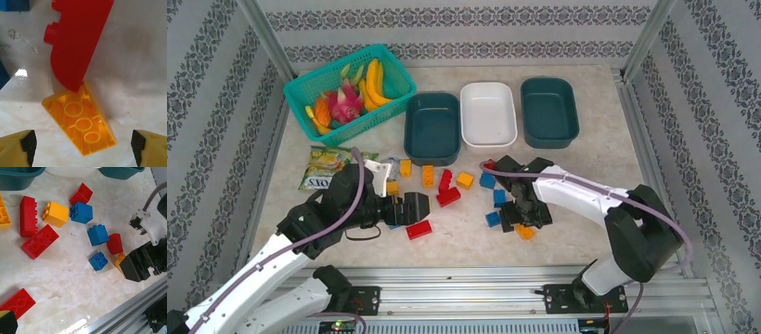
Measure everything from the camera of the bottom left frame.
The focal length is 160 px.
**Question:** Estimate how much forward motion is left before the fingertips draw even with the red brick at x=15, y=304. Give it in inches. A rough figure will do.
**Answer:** 4 inches

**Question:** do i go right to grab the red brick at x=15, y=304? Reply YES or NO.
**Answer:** NO

